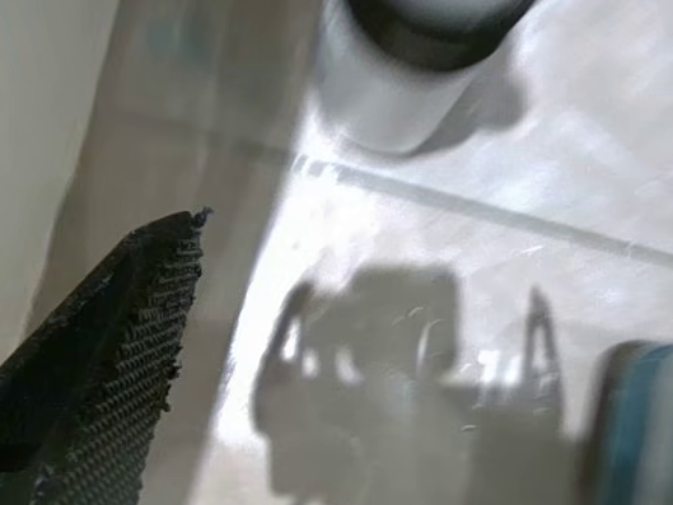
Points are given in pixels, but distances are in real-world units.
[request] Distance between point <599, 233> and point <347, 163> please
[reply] approx 13.4 cm
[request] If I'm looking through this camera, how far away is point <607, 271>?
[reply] About 41.0 cm from the camera.
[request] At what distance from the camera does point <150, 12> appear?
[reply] Approximately 40.5 cm.
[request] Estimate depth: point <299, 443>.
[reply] It's about 39.0 cm away.
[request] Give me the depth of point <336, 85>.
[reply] It's roughly 36.0 cm from the lens.
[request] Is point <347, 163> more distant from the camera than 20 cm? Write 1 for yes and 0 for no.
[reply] 1
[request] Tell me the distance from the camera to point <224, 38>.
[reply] Its depth is about 40.9 cm.
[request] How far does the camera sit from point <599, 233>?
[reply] 41.3 cm or so.
